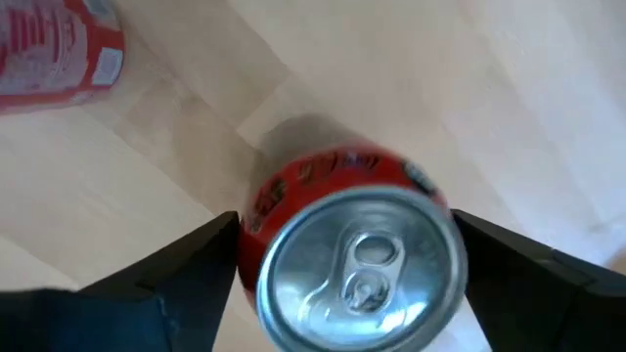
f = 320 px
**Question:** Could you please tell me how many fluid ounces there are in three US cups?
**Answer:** 24 fluid ounces

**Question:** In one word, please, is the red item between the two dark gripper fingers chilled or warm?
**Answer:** Unknown

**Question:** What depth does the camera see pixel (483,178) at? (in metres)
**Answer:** 0.216 m

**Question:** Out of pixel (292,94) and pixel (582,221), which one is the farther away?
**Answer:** pixel (582,221)

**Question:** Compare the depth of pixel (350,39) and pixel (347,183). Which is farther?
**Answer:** pixel (350,39)

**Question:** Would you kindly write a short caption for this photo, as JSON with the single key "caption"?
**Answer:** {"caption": "A red drink can between two dark gripper fingers above a pale wood-look surface"}

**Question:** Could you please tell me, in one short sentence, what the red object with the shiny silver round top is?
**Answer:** It is a drink can with a pull tab.

